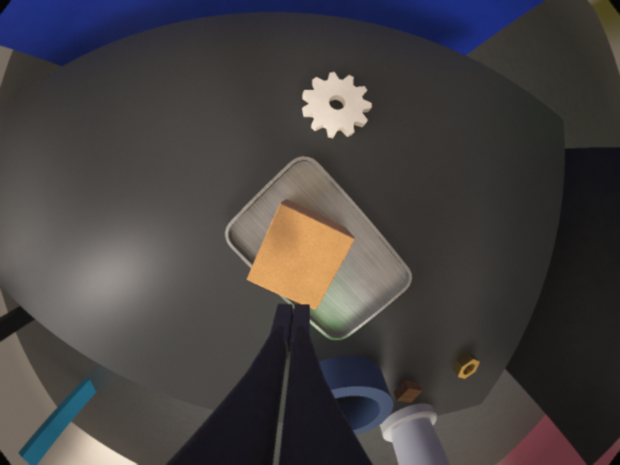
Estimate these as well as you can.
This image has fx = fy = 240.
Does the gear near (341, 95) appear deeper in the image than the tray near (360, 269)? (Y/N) N.
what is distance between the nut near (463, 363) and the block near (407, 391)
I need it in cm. Close to 8.4 cm.
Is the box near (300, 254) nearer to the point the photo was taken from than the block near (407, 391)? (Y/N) Y.
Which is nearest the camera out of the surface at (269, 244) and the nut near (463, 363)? The surface at (269, 244) sits closer.
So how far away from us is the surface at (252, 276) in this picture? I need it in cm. Depth: 16.5 cm.
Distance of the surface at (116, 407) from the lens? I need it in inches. 52.5 in or so.
